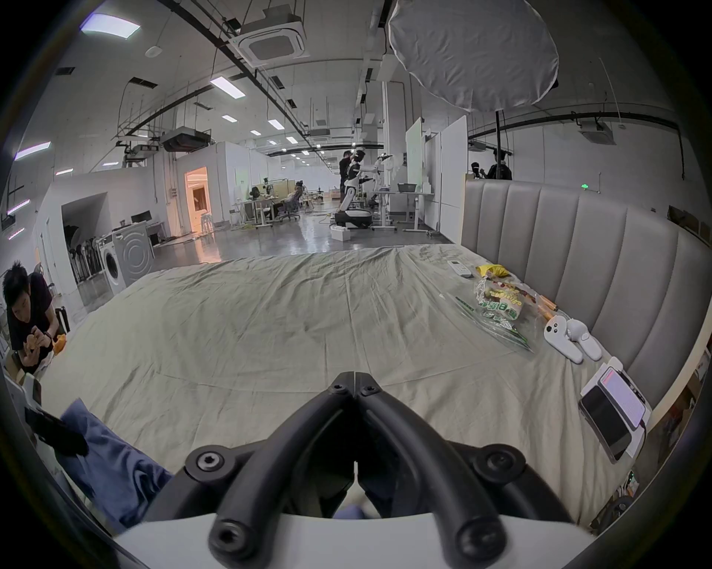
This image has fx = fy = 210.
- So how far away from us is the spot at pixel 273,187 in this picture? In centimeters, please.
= 593.6
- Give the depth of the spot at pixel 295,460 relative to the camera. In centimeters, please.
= 4.7
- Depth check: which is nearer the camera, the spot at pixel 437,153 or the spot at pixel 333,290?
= spot at pixel 333,290
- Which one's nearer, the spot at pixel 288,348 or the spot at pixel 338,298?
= spot at pixel 288,348
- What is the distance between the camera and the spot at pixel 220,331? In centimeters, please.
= 43.7
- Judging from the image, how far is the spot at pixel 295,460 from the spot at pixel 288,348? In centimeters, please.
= 37.7
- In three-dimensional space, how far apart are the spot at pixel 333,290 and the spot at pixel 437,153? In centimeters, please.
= 350.7
